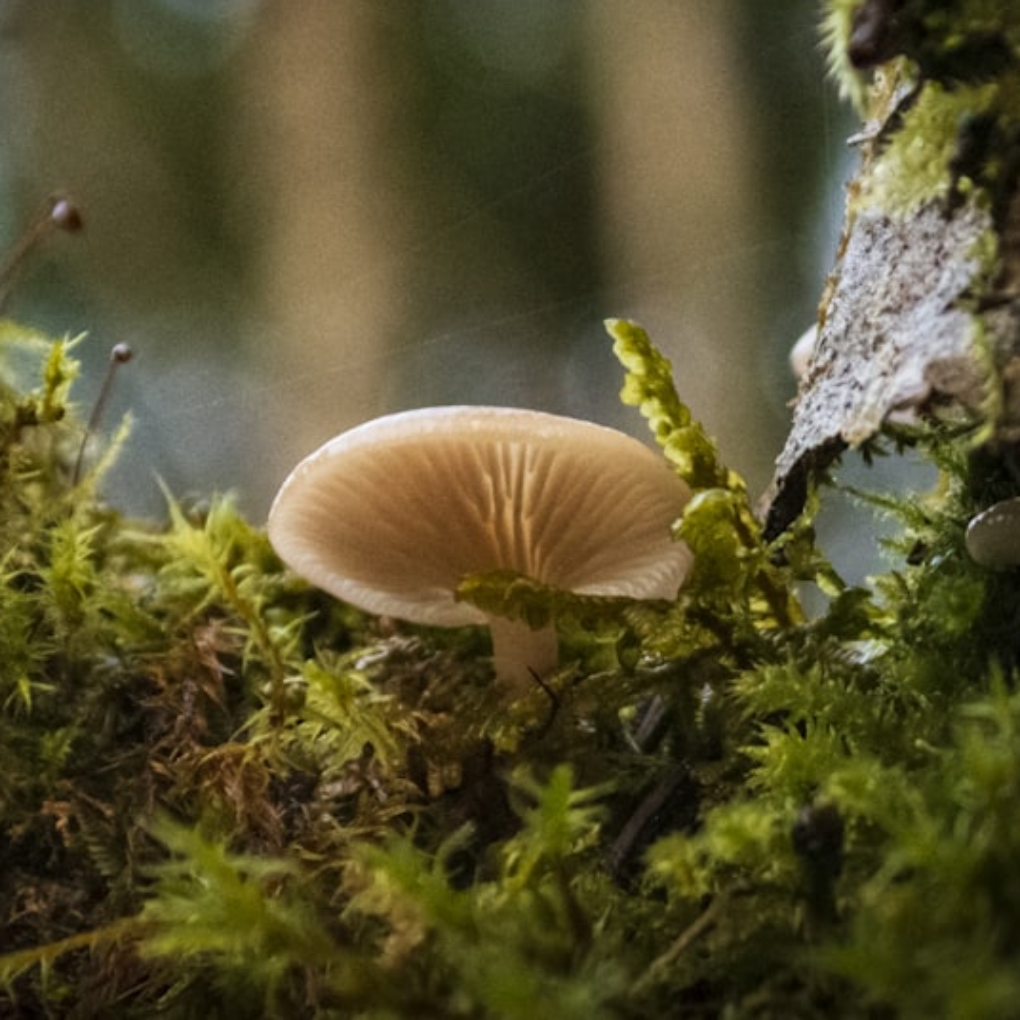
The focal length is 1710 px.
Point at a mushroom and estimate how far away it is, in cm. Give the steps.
Pixel: (482, 518)
Edge pixels: (273, 514), (676, 518)
Size in the image = √((676 − 273)² + (518 − 514)²) = 403 px
True size ≈ 3.0 cm
Depth = focal length × true size ÷ size in the image = 1710 × 3.0 ÷ 403 = 12.7 cm
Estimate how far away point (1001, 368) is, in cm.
9.5
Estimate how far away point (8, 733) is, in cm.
12.0
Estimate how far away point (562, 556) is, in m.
0.133
